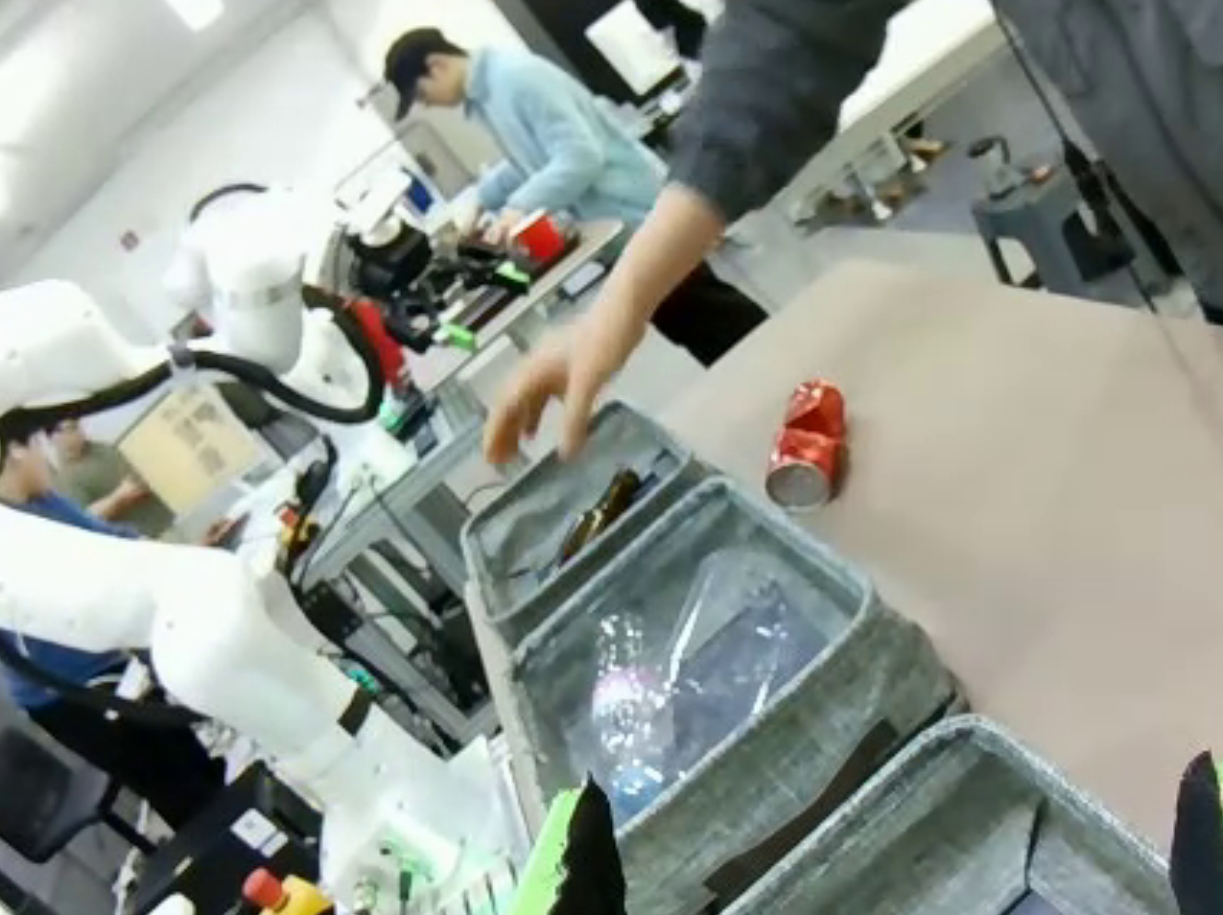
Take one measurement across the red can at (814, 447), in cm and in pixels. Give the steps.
True span ≈ 5.4 cm
Endpoints: (780, 436), (845, 458)
Apparent span = √((845 − 780)² + (458 − 436)²) = 69 px
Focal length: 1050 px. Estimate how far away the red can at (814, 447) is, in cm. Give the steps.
Depth = focal length × true span / apparent span = 1050 × 5.4 / 69 = 82.2 cm
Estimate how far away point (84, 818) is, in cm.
286.5
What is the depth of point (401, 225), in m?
0.991
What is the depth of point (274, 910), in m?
1.066
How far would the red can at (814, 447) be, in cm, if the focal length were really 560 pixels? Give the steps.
Depth = focal length × true span / apparent span = 560 × 5.4 / 69 = 43.8 cm
